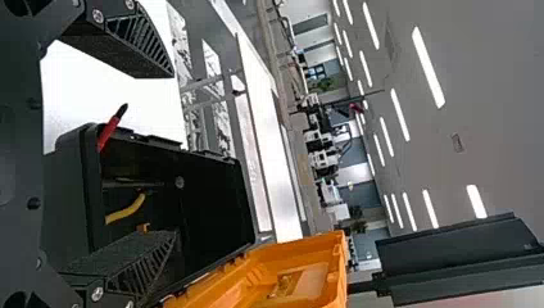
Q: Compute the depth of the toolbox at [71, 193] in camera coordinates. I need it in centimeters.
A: From where the picture was taken, the toolbox at [71, 193] is about 24.0 centimeters away.
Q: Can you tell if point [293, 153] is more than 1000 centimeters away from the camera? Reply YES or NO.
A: NO
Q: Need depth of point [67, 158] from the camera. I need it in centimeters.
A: Along the camera's viewing axis, point [67, 158] is 24.6 centimeters out.
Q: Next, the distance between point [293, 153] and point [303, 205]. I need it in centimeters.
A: Measured point to point, point [293, 153] and point [303, 205] are 129.3 centimeters apart.
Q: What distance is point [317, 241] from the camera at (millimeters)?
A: In this image, the depth of point [317, 241] is roughly 525 millimeters.
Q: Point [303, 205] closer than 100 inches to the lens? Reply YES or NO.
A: NO
